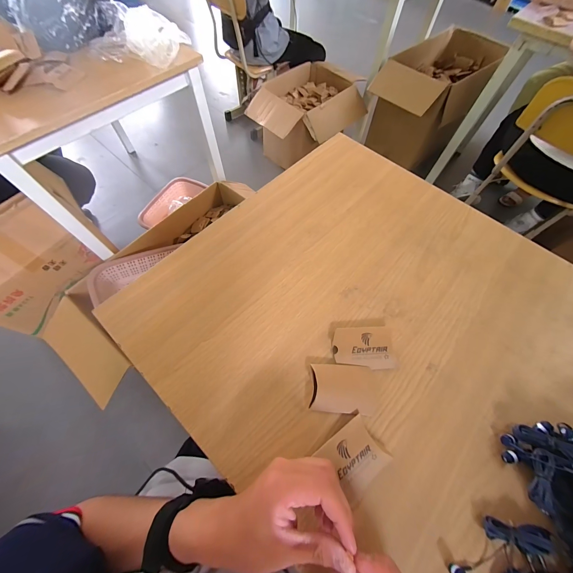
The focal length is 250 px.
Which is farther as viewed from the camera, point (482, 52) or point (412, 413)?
point (482, 52)

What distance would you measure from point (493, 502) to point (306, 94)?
1.769 m

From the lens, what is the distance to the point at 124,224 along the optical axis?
1.362m

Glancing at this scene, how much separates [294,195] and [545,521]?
0.546m

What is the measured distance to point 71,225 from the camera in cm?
75.0

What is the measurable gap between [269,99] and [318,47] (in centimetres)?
56.6

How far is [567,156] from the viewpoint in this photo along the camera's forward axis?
80.4 cm

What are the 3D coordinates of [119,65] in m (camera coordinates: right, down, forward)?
(-0.455, -0.603, 0.679)

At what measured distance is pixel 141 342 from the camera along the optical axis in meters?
0.349

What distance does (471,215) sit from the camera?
46.9cm

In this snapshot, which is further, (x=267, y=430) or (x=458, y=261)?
(x=458, y=261)

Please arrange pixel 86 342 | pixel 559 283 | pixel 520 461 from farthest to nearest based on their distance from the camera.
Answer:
pixel 86 342, pixel 559 283, pixel 520 461

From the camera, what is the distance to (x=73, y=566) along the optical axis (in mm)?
219

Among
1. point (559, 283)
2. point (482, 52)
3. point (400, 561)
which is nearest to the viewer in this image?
point (400, 561)

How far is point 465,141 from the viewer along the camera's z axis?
165.9 cm

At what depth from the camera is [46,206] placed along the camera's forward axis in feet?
2.197

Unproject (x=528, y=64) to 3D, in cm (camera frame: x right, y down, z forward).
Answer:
(119.8, -109.8, 123.3)

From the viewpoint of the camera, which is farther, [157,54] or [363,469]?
[157,54]

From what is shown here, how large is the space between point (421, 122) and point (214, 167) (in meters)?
1.128

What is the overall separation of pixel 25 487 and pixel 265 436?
45.31 inches

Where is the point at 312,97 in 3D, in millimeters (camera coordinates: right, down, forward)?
(148, -1076, 1413)

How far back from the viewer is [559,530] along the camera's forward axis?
261mm

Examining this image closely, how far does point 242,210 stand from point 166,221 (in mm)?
670
